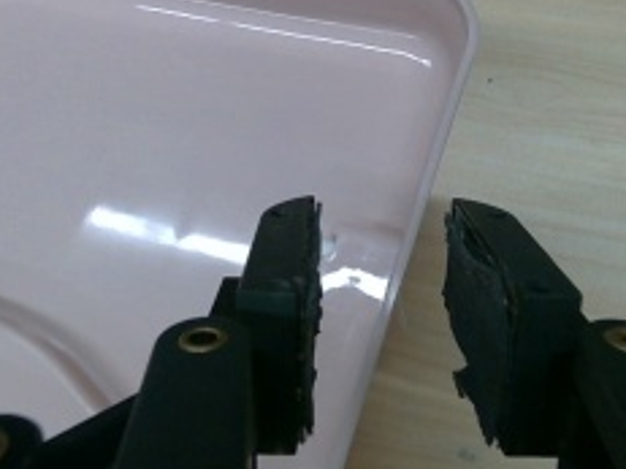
Question: How far into the scene is the spot at (570, 58), counting from the camera? No need to be exact. Use a full sentence.
Answer: The spot at (570, 58) appears at a camera distance of 24 cm.

Question: How far away from the viewer does the spot at (581, 201) sit? No need to be exact. Use a full sentence.
Answer: In this image, the depth of the spot at (581, 201) is roughly 23 cm.

Question: Tell which is farther away: the spot at (535, 432) or the spot at (524, 101). Use a full sentence.
Answer: Comparing the spot at (524, 101) and the spot at (535, 432), the more distant object is the spot at (524, 101).

Question: How far is the spot at (573, 223) from me, looking through this camera? No need to be exact. Use a full sentence.
Answer: The distance from the camera to the spot at (573, 223) is 23 cm.

Question: Tell me if the spot at (410, 334) is nearer to the camera than 10 cm. Answer yes or no.
Answer: no

Question: Less than 17 cm from the camera: is that where the spot at (543, 199) is? Answer yes or no.
Answer: no

Question: How far does the spot at (581, 201) sit from the spot at (570, 58)? No need to be exact. Use a full sentence.
Answer: The spot at (581, 201) lies at a distance from the spot at (570, 58) of about 6 cm.

